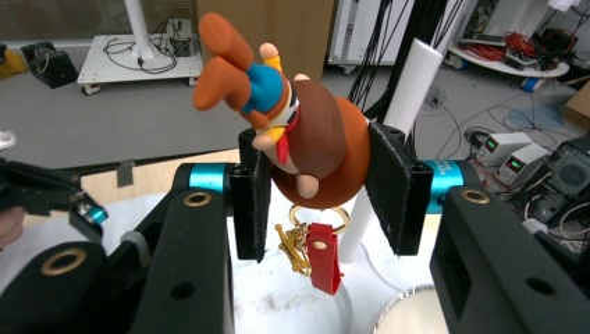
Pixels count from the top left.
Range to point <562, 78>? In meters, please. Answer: ~2.324 m
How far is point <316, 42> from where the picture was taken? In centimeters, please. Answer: ~172.4 cm
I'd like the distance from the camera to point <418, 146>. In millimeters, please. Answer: ~1627 mm
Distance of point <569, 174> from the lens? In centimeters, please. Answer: ~113.3 cm
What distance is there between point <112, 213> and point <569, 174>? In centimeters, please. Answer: ~147.6 cm
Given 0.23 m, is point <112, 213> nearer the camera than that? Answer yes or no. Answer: No
